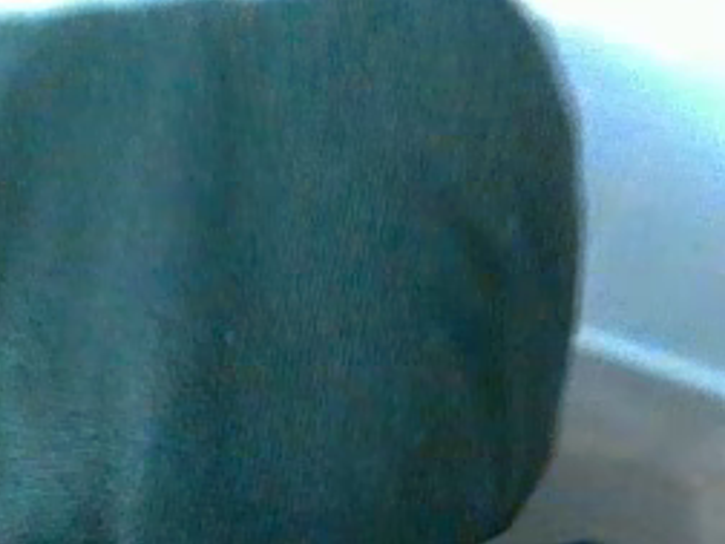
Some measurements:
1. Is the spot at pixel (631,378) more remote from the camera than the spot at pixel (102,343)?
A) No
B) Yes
B)
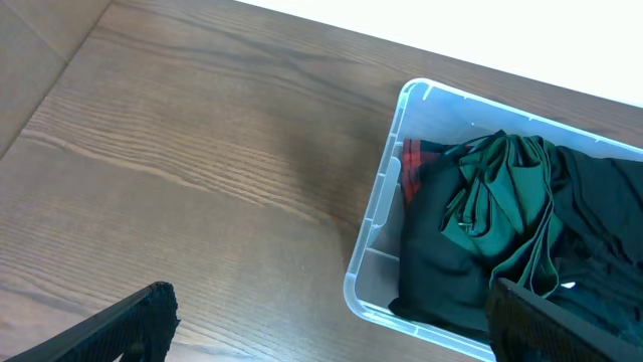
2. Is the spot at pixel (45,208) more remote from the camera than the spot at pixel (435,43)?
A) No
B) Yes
A)
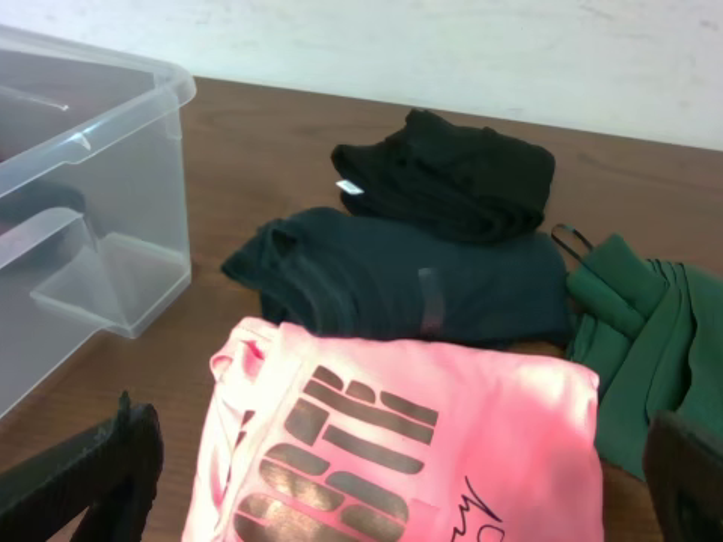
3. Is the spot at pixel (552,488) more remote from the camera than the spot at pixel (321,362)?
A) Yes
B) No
B)
